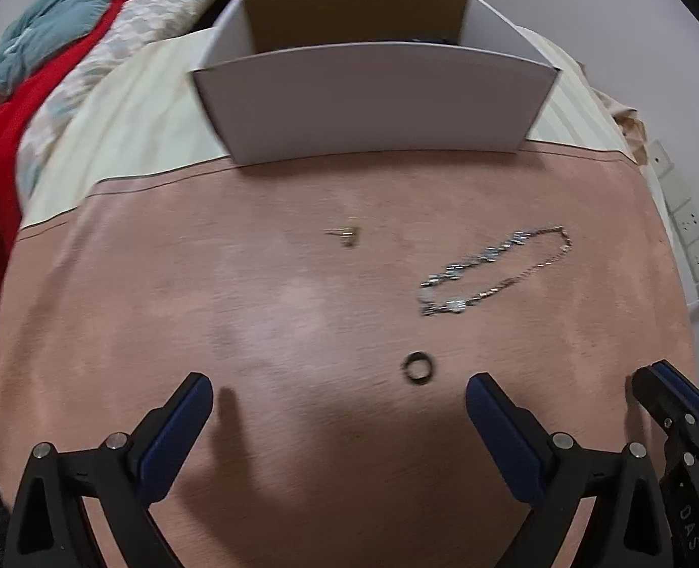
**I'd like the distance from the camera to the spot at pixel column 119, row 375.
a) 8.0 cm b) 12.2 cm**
b)

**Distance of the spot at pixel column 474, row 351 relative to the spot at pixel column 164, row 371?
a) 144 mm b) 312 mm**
a)

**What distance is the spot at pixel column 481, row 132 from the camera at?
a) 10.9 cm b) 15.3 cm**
b)

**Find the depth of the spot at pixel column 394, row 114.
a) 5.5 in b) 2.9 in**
a)

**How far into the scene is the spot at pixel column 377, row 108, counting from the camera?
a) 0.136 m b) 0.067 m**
a)

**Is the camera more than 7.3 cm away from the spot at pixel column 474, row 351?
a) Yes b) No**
a)

